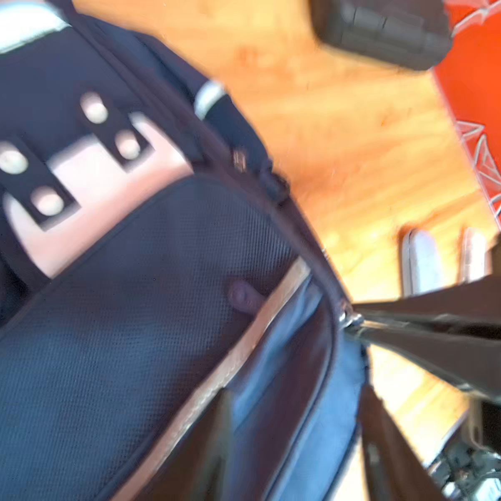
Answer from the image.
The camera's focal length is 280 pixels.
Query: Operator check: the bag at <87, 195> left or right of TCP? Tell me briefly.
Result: Going by the photo, left.
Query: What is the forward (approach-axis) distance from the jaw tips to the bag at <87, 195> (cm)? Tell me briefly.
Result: It's 12.6 cm.
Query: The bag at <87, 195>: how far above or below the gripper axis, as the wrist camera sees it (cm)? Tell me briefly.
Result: Approximately 2.7 cm up.
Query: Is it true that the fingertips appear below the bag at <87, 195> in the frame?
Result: Yes.
